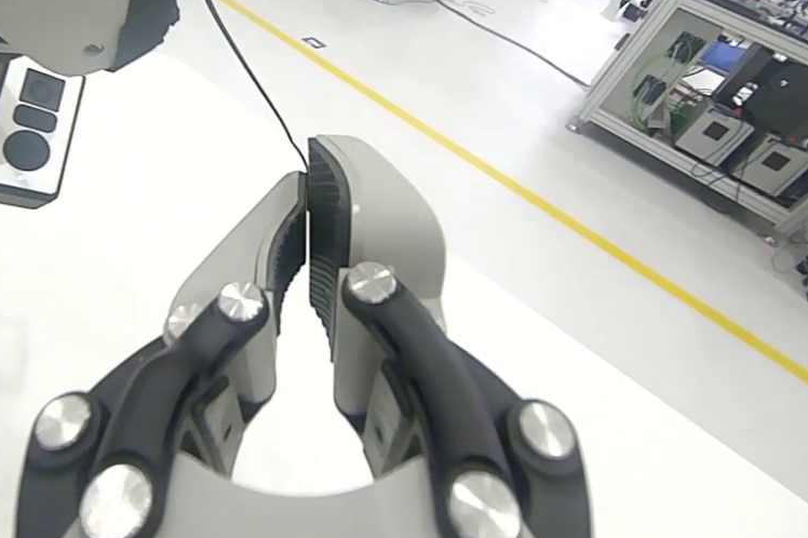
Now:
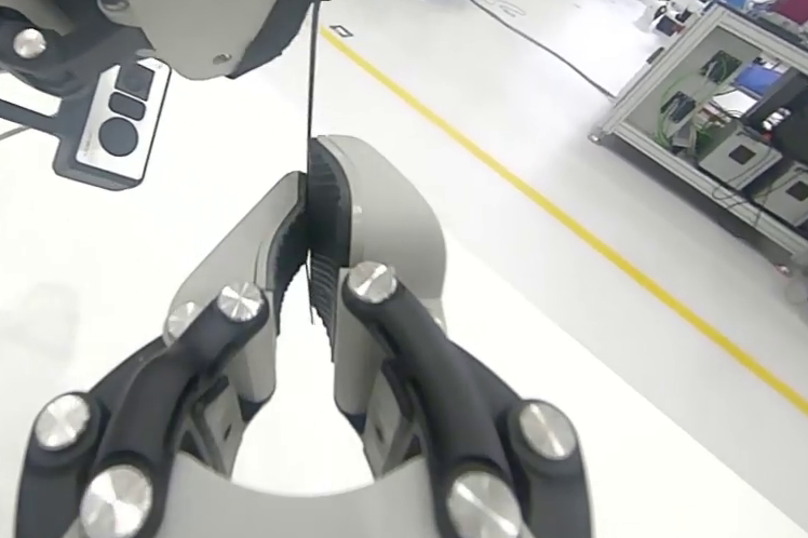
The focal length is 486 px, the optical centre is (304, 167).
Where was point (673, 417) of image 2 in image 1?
[675, 397]
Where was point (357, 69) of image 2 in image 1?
[332, 78]
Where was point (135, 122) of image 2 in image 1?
[45, 135]
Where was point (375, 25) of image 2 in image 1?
[347, 34]
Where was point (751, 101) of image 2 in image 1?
[719, 78]
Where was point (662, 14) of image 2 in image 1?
[627, 2]
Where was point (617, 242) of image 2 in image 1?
[603, 227]
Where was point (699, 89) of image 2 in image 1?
[667, 70]
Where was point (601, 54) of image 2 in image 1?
[571, 45]
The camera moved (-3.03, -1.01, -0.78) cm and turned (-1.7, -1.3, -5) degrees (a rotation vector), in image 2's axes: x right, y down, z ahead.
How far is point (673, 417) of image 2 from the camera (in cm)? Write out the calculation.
Match in image 1: (675, 397)
Lens distortion: small
Without the rotation = (675, 397) rotated by (1.7, 1.3, 5) degrees = (666, 415)
Disparity in x = 666 - 673 = -7 px, too small to triangulate
Estimated depth ≈ 154.8 cm
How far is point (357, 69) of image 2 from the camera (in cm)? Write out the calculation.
Match in image 1: (332, 78)
Lens distortion: small
Without the rotation = (332, 78) rotated by (1.7, 1.3, 5) degrees = (352, 66)
Disparity in x = 352 - 357 = -5 px, too small to triangulate
Estimated depth ≈ 256.9 cm
